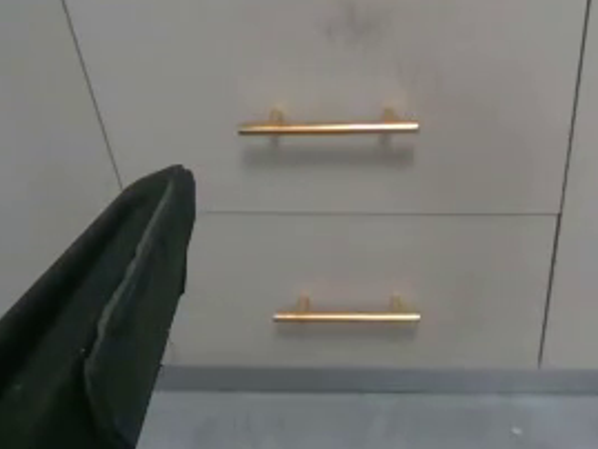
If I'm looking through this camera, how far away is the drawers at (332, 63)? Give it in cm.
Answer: 63
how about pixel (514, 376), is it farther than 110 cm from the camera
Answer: No
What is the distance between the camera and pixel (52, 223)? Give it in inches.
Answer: 31
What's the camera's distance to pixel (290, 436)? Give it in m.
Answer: 0.88
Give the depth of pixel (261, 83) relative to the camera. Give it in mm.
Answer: 644
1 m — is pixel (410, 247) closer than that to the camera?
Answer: Yes
